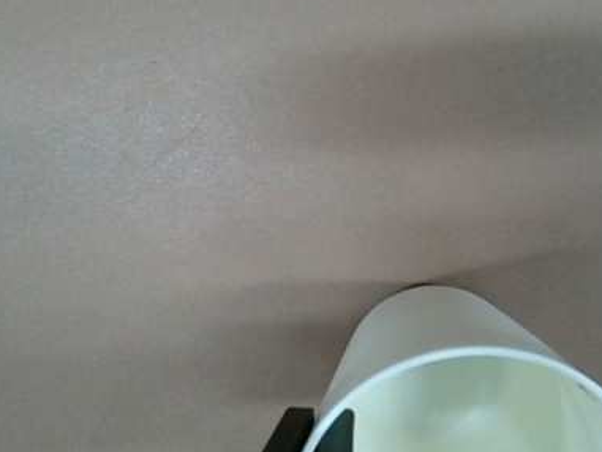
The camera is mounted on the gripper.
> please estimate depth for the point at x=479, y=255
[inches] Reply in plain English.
In camera coordinates, the point at x=479, y=255 has a depth of 7.7 in.
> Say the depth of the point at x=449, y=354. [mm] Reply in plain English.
The depth of the point at x=449, y=354 is 127 mm.
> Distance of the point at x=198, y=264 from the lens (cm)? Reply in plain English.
The range from the camera to the point at x=198, y=264 is 20.6 cm.
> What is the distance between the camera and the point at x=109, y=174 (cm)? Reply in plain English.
The z-distance from the camera to the point at x=109, y=174 is 20.4 cm.
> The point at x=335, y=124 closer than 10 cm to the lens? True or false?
false
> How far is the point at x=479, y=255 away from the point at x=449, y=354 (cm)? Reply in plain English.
As the crow flies, the point at x=479, y=255 to the point at x=449, y=354 is 7.6 cm.
